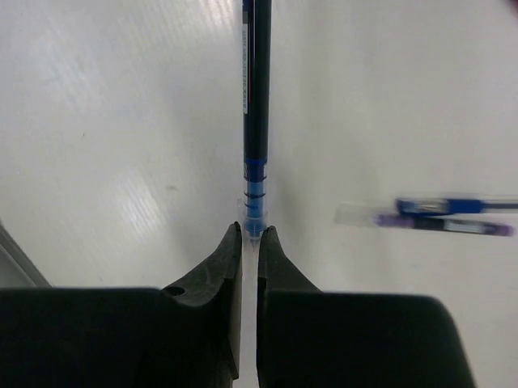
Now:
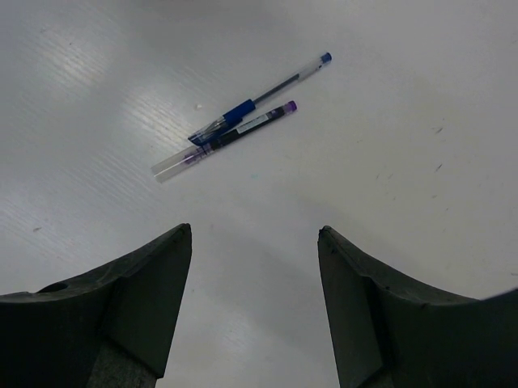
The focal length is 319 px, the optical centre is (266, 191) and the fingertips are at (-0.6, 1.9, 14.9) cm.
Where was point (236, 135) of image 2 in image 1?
[441, 227]
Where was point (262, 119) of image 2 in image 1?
[476, 229]
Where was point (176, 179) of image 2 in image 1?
[350, 227]
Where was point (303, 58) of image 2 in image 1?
out of view
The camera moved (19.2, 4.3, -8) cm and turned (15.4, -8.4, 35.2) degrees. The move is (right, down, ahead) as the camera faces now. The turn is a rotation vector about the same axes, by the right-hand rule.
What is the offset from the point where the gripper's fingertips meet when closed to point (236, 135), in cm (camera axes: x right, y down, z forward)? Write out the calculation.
Match in image 1: (441, 227)
Lens distortion: small
Without the rotation = (441, 227) rotated by (-15.4, 8.4, -35.2) degrees = (524, 181)
Disparity in x = 524 - 236 = 288 px
Pixels from centre = 524 - 266 = 258 px
Depth = (focal length * move right - pixels from centre * move ahead) / disparity = (319 * 19.2 - 258 * (-8)) / 288 = (6124.8 - (-2064)) / 288 = 8188.8 / 288 = 28.4 cm
Right of the camera = (x - centre x) * depth / focal length = (236 - 266) * 28.4 / 319 = -2.7 cm
Down from the camera = (y - centre y) * depth / focal length = (135 - 191) * 28.4 / 319 = -5.0 cm
From the fingertips = (right, down, depth) - fingertips = (-2.7, -5.0, 28.4) - (-0.6, 1.9, 14.9) = (-2.1, -6.9, 13.5) cm
Would the fingertips close on that exact spot? no
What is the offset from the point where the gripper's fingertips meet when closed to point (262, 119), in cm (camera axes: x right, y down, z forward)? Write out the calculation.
Match in image 1: (476, 229)
Lens distortion: small
Without the rotation = (476, 229) rotated by (-15.4, 8.4, -35.2) degrees = (559, 159)
Disparity in x = 559 - 262 = 297 px
Pixels from centre = 559 - 266 = 293 px
Depth = (focal length * move right - pixels from centre * move ahead) / disparity = (319 * 19.2 - 293 * (-8)) / 297 = (6124.8 - (-2344)) / 297 = 8468.8 / 297 = 28.5 cm
Right of the camera = (x - centre x) * depth / focal length = (262 - 266) * 28.5 / 319 = -0.4 cm
Down from the camera = (y - centre y) * depth / focal length = (119 - 191) * 28.5 / 319 = -6.4 cm
From the fingertips = (right, down, depth) - fingertips = (-0.4, -6.4, 28.5) - (-0.6, 1.9, 14.9) = (0.2, -8.3, 13.6) cm
Would the fingertips close on that exact spot? no
